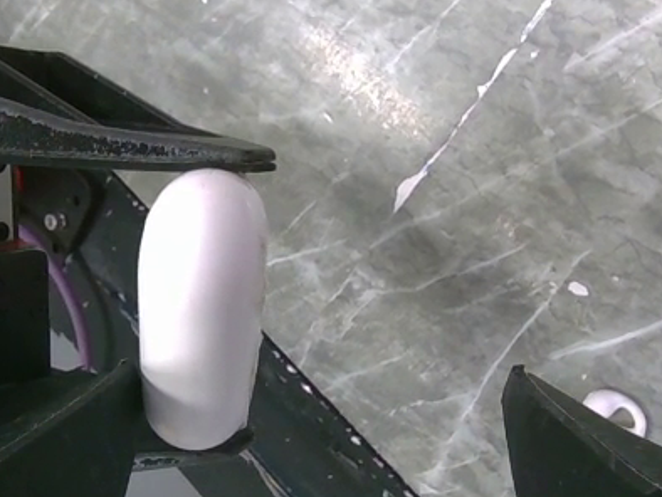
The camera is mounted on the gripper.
How far away does the surface at column 19, row 244 sit from the point where this was shot?

roughly 0.195 metres

Determine whether the surface at column 508, row 175 is located at a distance greater than 0.2 metres from the camera.

yep

The surface at column 427, row 145 — depth?

roughly 0.298 metres

Please tell me the depth of the surface at column 210, row 447 as seen from the camera.

roughly 0.158 metres

Tell me how far into the scene the surface at column 560, row 42 sits, measured from the camera.

roughly 0.264 metres

